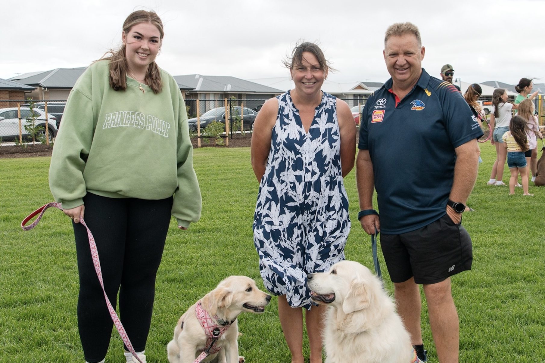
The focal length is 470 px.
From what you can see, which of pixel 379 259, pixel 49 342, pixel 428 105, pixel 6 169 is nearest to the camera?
pixel 428 105

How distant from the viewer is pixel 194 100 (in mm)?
20266

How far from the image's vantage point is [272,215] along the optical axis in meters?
3.28

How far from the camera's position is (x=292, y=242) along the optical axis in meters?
3.29

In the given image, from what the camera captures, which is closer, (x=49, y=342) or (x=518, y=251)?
(x=49, y=342)

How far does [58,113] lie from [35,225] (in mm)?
24362

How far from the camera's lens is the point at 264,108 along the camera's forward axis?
3.32 metres

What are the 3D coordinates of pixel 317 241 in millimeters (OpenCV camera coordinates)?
(320, 426, 3307)

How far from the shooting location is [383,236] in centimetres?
320

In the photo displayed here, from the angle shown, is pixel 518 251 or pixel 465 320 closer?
pixel 465 320

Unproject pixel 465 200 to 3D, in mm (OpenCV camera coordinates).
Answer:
(1176, 115, 2863)

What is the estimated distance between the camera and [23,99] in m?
34.0

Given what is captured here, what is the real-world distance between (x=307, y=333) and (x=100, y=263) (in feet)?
5.59

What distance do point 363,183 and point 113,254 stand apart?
5.81 ft

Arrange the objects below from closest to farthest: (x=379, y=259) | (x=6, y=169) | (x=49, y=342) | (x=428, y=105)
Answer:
1. (x=428, y=105)
2. (x=49, y=342)
3. (x=379, y=259)
4. (x=6, y=169)

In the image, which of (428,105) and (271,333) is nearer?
(428,105)

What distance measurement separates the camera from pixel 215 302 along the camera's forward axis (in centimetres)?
319

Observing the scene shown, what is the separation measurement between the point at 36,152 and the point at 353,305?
54.3 feet

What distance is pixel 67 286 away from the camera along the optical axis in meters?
4.71

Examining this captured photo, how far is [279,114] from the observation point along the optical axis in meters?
3.28

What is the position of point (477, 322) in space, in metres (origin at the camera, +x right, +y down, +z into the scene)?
(1.71, 1.18, 3.92)

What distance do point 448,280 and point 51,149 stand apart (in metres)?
17.4

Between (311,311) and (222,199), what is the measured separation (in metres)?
5.41
